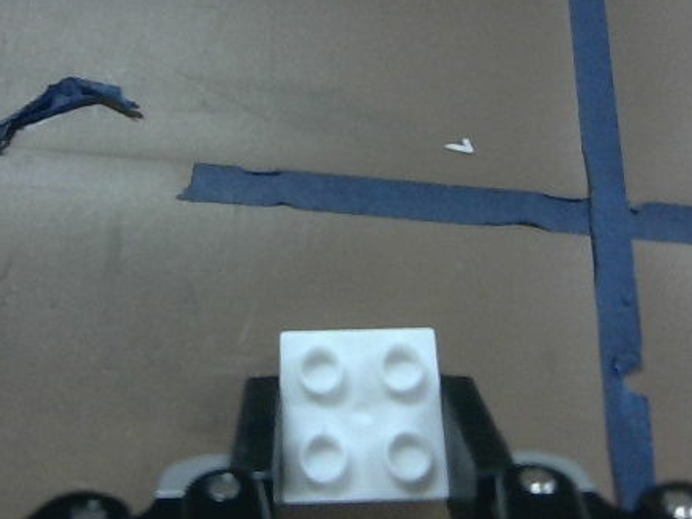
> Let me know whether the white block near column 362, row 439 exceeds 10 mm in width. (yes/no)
yes
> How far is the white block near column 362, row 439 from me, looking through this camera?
14.4 cm
